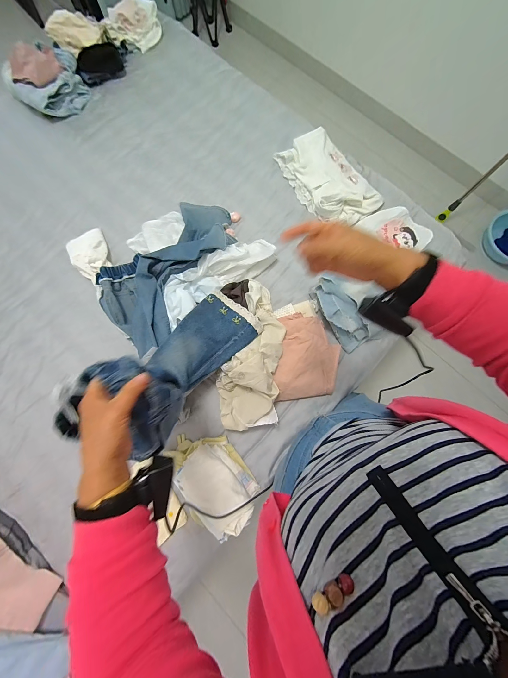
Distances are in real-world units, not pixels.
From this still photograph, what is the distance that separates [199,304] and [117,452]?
1.587ft

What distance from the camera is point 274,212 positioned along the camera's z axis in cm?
92.0

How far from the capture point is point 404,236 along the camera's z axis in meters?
0.867

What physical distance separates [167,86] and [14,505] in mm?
1541

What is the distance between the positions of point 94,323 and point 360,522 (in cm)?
88.6

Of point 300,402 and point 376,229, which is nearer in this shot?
point 300,402

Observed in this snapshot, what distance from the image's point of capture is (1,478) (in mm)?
734

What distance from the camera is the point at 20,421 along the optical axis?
2.531 ft

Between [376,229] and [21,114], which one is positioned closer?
[376,229]

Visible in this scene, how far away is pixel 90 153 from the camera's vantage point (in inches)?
37.45

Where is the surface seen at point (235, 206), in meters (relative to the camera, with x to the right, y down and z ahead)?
(-0.066, -0.479, 0.918)

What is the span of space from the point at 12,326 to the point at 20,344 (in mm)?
69

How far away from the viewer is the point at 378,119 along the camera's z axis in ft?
5.196

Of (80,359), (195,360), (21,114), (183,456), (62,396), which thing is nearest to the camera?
(62,396)

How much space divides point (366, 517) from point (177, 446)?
64.7 centimetres

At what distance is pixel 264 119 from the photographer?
96.8 cm

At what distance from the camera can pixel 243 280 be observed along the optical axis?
31.55 inches

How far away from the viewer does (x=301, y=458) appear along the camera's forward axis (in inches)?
16.62

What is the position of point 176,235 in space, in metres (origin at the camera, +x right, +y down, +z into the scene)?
(-0.258, -0.347, 0.848)

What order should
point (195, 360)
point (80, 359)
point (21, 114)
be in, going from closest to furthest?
1. point (195, 360)
2. point (80, 359)
3. point (21, 114)

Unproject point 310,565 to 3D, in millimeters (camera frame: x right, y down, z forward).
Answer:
(44, 176, 198)

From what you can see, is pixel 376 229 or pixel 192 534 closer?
pixel 192 534

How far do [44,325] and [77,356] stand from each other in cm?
15.1
